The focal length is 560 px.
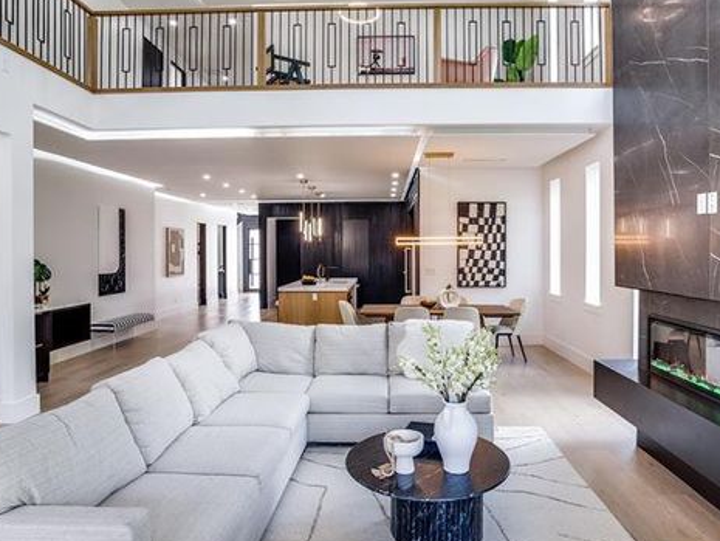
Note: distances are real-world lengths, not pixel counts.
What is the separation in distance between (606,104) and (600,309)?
2194mm

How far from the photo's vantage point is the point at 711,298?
2839 millimetres

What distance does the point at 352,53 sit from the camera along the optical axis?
9469 millimetres

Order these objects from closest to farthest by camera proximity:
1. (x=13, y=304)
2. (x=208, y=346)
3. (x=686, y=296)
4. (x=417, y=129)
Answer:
(x=686, y=296)
(x=208, y=346)
(x=13, y=304)
(x=417, y=129)

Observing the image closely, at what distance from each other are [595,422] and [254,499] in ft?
10.4

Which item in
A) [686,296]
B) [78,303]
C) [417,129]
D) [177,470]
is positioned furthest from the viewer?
[78,303]

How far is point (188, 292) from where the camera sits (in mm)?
13156

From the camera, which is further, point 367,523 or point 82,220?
point 82,220

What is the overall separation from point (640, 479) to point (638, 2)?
120 inches

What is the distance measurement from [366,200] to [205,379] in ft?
31.8

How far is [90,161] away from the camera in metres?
7.47

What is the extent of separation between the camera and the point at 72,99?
538 centimetres

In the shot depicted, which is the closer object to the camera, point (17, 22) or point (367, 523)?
point (367, 523)

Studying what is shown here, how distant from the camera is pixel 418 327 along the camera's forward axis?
4.42 m

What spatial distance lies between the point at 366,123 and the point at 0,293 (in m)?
3.52

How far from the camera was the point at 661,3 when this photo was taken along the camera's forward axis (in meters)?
3.27

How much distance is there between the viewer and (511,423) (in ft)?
14.7

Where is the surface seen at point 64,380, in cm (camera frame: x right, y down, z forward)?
(-327, 121, 634)

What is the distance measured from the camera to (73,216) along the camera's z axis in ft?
26.4

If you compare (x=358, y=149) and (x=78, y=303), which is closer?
(x=358, y=149)

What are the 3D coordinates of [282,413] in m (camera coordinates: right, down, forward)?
(-0.46, 0.86, 3.41)

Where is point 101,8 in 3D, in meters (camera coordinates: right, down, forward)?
(-4.05, -4.12, 8.82)

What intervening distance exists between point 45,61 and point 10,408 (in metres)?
3.15
